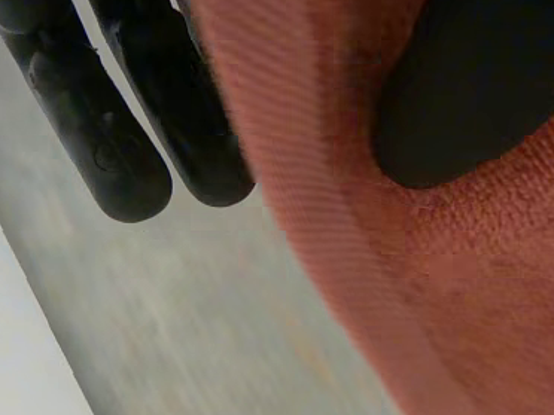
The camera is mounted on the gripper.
Give me the depth of the point at [253, 399].
[A] 58 cm [B] 17 cm [C] 31 cm [D] 9 cm
Answer:
A
Can you measure the point at [258, 414] to the point at [42, 255]?
[A] 34 cm [B] 16 cm [C] 73 cm
Answer:
A
How much distance separates the camera from the point at [258, 414]?
[A] 29 cm [B] 58 cm [C] 41 cm [D] 21 cm
Answer:
B
How far from the point at [45, 195] is the point at [70, 322]?
[A] 10 cm [B] 28 cm [C] 17 cm [D] 45 cm
Answer:
C
Find the distance between the point at [158, 299] and the camera.
[A] 65 cm [B] 45 cm [C] 96 cm
Answer:
A
